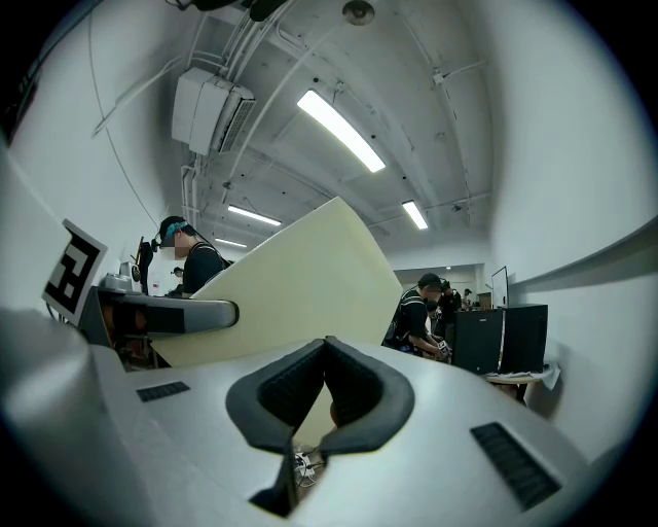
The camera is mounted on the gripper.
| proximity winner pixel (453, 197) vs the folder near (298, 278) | the folder near (298, 278) |
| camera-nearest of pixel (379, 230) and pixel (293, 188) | pixel (293, 188) |
